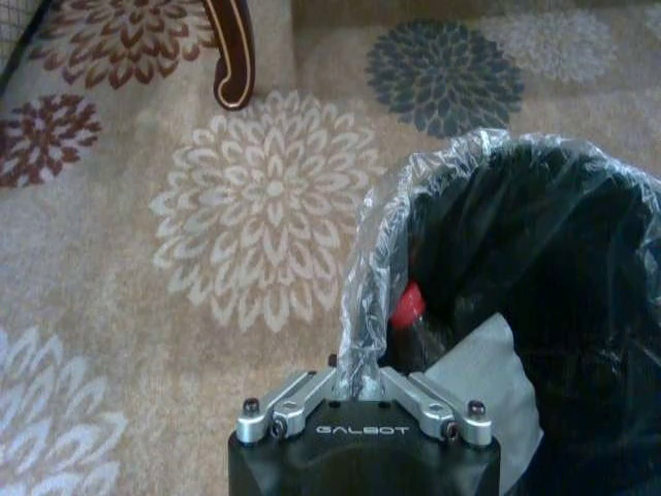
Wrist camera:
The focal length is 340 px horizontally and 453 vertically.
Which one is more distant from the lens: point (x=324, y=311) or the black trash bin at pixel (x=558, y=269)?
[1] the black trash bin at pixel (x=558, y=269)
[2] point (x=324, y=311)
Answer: [2]
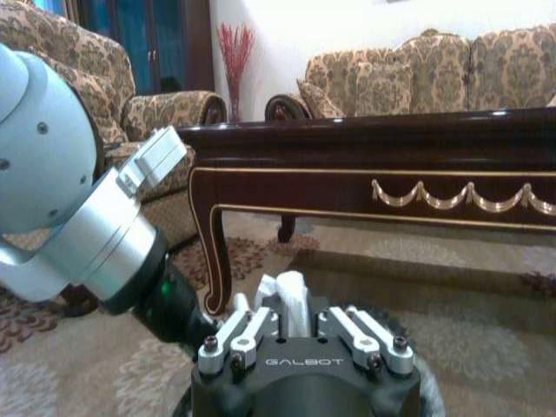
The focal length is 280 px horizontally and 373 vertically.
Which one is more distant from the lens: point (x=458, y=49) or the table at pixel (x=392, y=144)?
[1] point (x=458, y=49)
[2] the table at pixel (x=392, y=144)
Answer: [1]
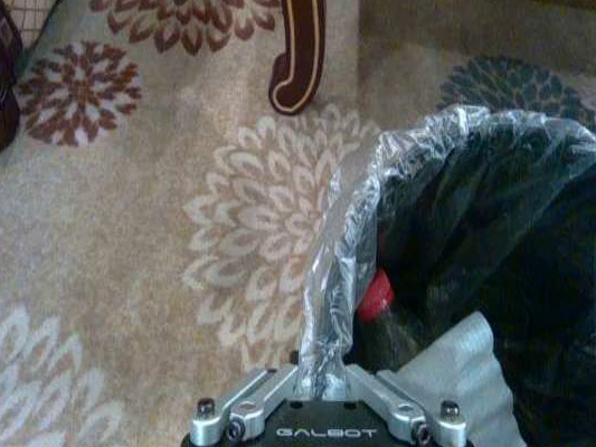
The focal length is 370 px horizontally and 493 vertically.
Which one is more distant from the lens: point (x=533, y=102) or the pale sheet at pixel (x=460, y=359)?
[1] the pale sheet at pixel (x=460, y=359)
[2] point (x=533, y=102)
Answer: [2]
